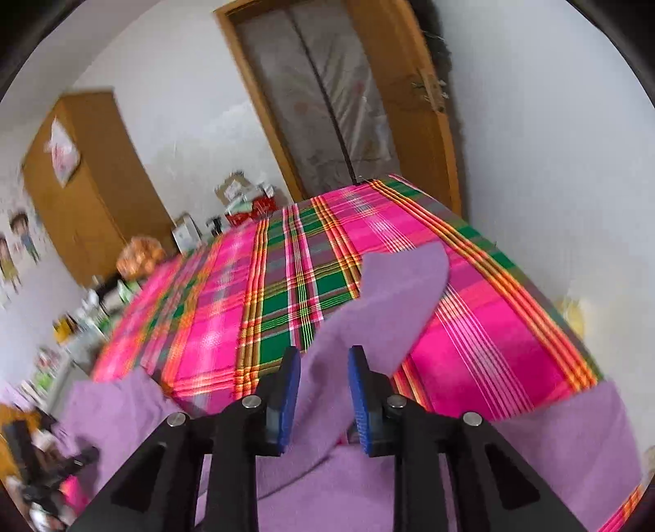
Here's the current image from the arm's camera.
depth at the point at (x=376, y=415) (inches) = 2.9
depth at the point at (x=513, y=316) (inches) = 7.5
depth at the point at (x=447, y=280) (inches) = 10.0
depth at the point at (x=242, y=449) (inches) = 2.2
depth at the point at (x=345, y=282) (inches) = 12.4
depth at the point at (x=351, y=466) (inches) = 5.4
